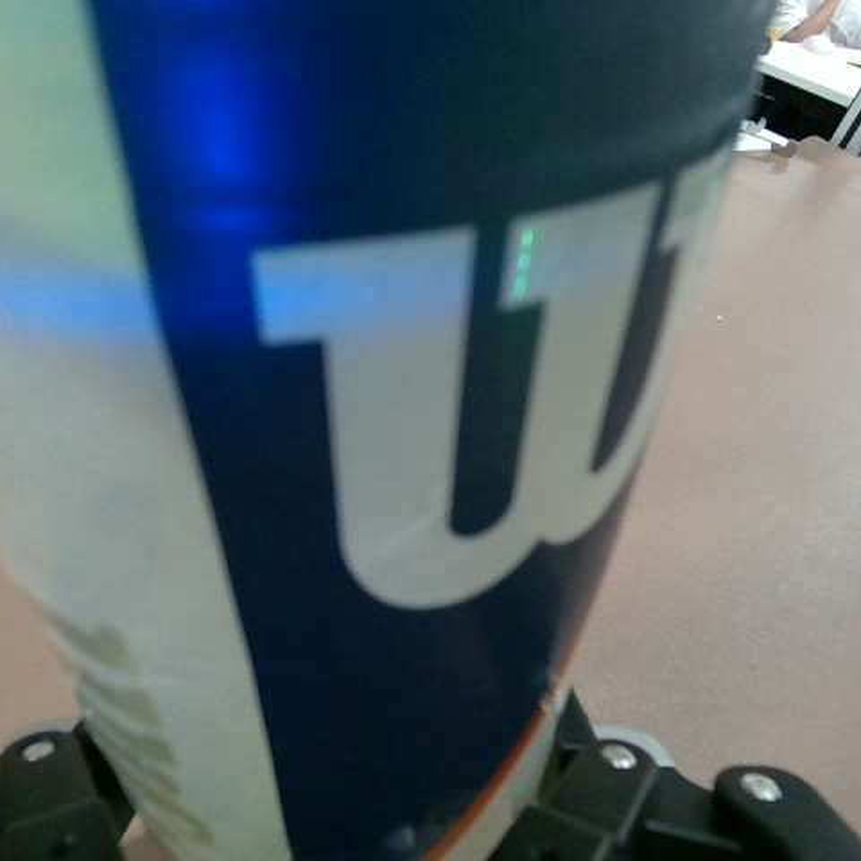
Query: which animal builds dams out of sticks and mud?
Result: The beaver
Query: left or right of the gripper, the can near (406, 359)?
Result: Right.
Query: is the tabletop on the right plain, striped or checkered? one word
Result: Plain
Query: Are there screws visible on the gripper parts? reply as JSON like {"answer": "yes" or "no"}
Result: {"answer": "yes"}
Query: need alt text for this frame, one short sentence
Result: A cylindrical container with bold lettering sits close to the camera between black gripper fingers.
